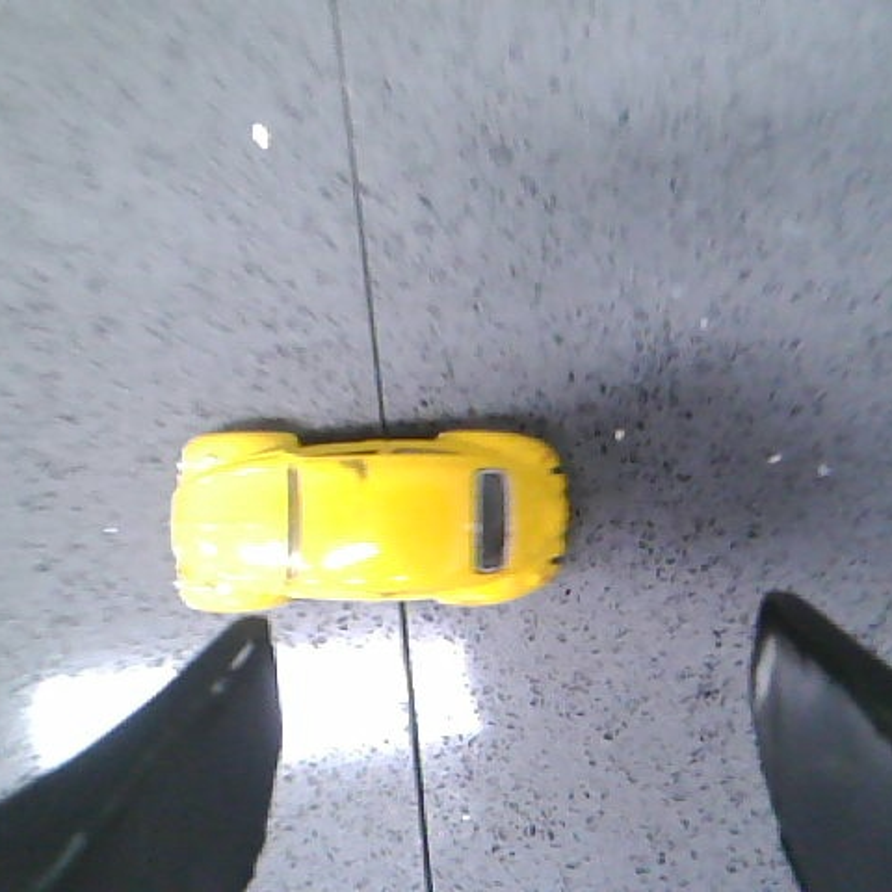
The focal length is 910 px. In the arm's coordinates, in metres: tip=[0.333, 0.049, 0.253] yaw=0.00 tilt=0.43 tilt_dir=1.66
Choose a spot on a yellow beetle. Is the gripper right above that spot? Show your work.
Yellow beetle: at (454, 519)
Going straight down, the gripper lands at: (548, 577)
Gap right in the image: about -0.023 m
Gap up in the image: about 0.017 m
Image right, in the arm's axes = (cos(yaw), sin(yaw)) = (cos(0.00), sin(0.00)) = (1.000, 0.000)
Image up, in the arm's axes = (-sin(yaw), cos(yaw)) = (0.000, 1.000)
Move = gap right * image right + gap up * image up = -0.023 * (1.000, 0.000) + 0.017 * (0.000, 1.000) = (-0.023, 0.017) m
Goal = tip + move = (0.333, 0.049) + (-0.023, 0.017) = (0.310, 0.066) m
Length of the move = sqrt((-0.023)^2 + 0.017^2) = 0.029 m
Lined up (within 0.02 m)? 0.029 >= 0.02, so no
